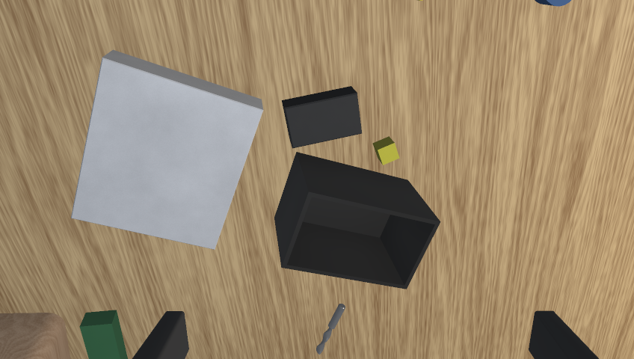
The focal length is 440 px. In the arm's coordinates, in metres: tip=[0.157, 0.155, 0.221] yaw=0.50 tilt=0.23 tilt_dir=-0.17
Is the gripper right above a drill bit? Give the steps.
Drill bit: at (331, 326)
Spot straight below the gripper: (275, 77)
Gap right in the picture ~ 0.049 m
Gap up in the picture ~ -0.297 m
Picture right, in the arm's axes = (cos(yaw), sin(yaw)) = (cos(0.50), sin(0.50)) = (0.878, 0.479)
Picture up, in the arm's axes = (-sin(yaw), cos(yaw)) = (-0.479, 0.878)
Move = gap right * picture right + gap up * picture up = 0.049 * (0.878, 0.479) + (-0.297) * (-0.479, 0.878) = (0.185, -0.237) m
Goal = tip + move = (0.157, 0.155) + (0.185, -0.237) = (0.342, -0.082) m
Length of the move = sqrt(0.185**2 + (-0.237)**2) = 0.301 m
Lined up (within 0.02 m)? 0.301 >= 0.02, so no
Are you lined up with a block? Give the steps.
Block: at (322, 117)
Spot straight below the gripper: (275, 77)
Gap right in the picture ~ 0.038 m
Gap up in the picture ~ -0.031 m
Picture right, in the arm's axes = (cos(yaw), sin(yaw)) = (cos(0.50), sin(0.50)) = (0.878, 0.479)
Picture up, in the arm's axes = (-sin(yaw), cos(yaw)) = (-0.479, 0.878)
Move = gap right * picture right + gap up * picture up = 0.038 * (0.878, 0.479) + (-0.031) * (-0.479, 0.878) = (0.048, -0.009) m
Goal = tip + move = (0.157, 0.155) + (0.048, -0.009) = (0.205, 0.146) m
Length of the move = sqrt(0.048**2 + (-0.009)**2) = 0.049 m
Lined up (within 0.02 m)? 0.049 >= 0.02, so no
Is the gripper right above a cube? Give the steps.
Cube: at (386, 150)
Spot straight below the gripper: (275, 77)
Gap right in the picture ~ 0.100 m
Gap up in the picture ~ -0.071 m
Picture right, in the arm's axes = (cos(yaw), sin(yaw)) = (cos(0.50), sin(0.50)) = (0.878, 0.479)
Picture up, in the arm's axes = (-sin(yaw), cos(yaw)) = (-0.479, 0.878)
Move = gap right * picture right + gap up * picture up = 0.100 * (0.878, 0.479) + (-0.071) * (-0.479, 0.878) = (0.122, -0.014) m
Goal = tip + move = (0.157, 0.155) + (0.122, -0.014) = (0.279, 0.141) m
Length of the move = sqrt(0.122**2 + (-0.014)**2) = 0.123 m
Lined up (within 0.02 m)? 0.123 >= 0.02, so no
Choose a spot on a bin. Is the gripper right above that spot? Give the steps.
Bin: at (351, 228)
Spot straight below the gripper: (275, 77)
Gap right in the picture ~ 0.071 m
Gap up in the picture ~ -0.165 m
Picture right, in the arm's axes = (cos(yaw), sin(yaw)) = (cos(0.50), sin(0.50)) = (0.878, 0.479)
Picture up, in the arm's axes = (-sin(yaw), cos(yaw)) = (-0.479, 0.878)
Move = gap right * picture right + gap up * picture up = 0.071 * (0.878, 0.479) + (-0.165) * (-0.479, 0.878) = (0.141, -0.111) m
Goal = tip + move = (0.157, 0.155) + (0.141, -0.111) = (0.298, 0.044) m
Length of the move = sqrt(0.141**2 + (-0.111)**2) = 0.179 m
Lined up (within 0.02 m)? 0.179 >= 0.02, so no
